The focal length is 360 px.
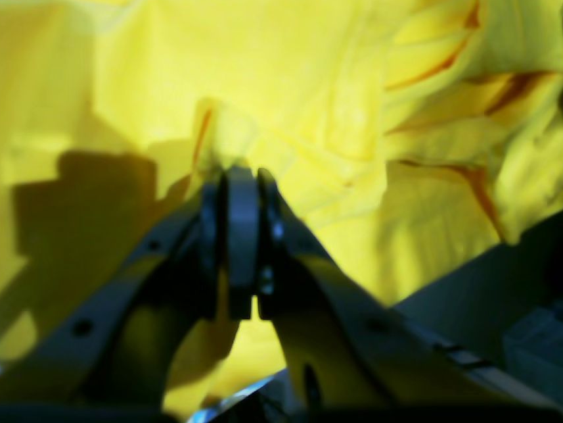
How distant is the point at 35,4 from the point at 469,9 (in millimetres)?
185

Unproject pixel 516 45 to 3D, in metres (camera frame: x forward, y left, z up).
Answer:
(0.193, -0.116, 0.083)

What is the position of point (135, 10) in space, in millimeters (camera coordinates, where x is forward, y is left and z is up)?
(108, 46, 63)

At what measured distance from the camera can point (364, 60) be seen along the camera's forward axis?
5.48 inches

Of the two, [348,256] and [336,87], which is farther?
[348,256]

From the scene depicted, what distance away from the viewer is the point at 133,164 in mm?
118

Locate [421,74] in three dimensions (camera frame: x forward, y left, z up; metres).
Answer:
(0.172, -0.063, 0.063)

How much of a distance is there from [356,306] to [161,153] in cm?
8.5

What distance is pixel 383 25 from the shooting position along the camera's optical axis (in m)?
0.138

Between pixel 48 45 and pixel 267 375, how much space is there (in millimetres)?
166

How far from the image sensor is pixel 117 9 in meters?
0.110

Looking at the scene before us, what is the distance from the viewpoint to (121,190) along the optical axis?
11.8 cm

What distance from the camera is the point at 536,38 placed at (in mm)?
199

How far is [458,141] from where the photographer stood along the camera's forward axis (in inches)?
7.98

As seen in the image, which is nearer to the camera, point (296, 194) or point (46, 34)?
point (46, 34)

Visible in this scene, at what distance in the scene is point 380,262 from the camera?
205 millimetres

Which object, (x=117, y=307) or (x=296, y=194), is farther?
(x=296, y=194)

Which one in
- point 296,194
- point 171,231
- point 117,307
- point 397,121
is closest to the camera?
point 117,307

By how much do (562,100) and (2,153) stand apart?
0.974 ft

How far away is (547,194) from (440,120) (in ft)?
0.342

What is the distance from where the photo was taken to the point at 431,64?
0.173 m

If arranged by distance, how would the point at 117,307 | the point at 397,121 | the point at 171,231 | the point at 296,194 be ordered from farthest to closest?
the point at 397,121 → the point at 296,194 → the point at 171,231 → the point at 117,307

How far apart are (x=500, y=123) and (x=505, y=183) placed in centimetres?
3.5
